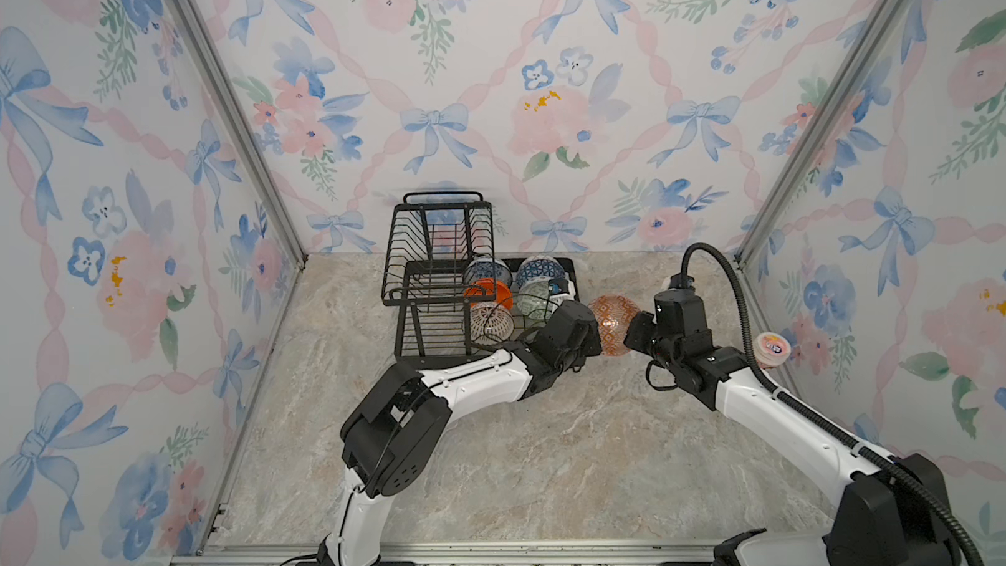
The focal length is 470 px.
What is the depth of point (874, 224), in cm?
83.4
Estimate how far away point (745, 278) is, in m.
1.23
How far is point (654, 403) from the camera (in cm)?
96.7
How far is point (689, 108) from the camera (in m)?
0.95
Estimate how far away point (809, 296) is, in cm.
101.0
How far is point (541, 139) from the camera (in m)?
1.01
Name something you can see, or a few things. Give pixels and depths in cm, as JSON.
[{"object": "blue floral bowl", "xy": [484, 267], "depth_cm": 112.0}, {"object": "orange plastic bowl", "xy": [483, 291], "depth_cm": 80.8}, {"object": "blue triangle pattern bowl", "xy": [539, 265], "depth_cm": 112.6}]
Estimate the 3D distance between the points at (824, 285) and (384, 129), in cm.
97.8
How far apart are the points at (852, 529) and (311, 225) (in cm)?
117.7
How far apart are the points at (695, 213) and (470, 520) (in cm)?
88.0
